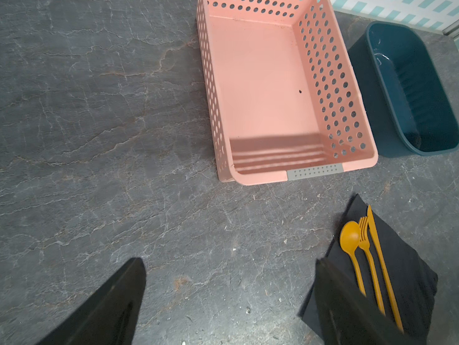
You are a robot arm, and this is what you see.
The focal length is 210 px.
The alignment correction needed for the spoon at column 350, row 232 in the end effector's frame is 0.187 m right and 0.156 m down.
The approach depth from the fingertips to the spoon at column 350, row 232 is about 0.168 m.
